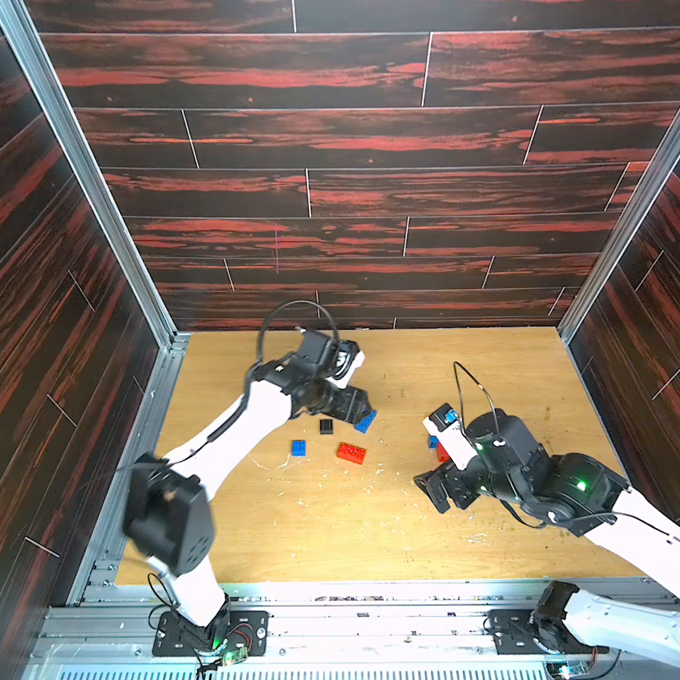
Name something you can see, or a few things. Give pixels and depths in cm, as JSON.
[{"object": "aluminium front rail", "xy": [320, 630], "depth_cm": 76.6}, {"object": "red long lego", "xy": [347, 451], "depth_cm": 96.7}]
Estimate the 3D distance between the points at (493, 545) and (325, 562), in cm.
34.9
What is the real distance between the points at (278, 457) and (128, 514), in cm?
51.3
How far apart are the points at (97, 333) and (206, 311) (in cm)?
32.0
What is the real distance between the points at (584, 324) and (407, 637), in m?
0.937
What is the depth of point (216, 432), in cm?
50.8
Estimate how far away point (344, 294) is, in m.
1.139
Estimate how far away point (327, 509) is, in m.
0.907
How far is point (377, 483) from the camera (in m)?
0.935
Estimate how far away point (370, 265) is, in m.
1.061
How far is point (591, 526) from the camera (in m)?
0.455
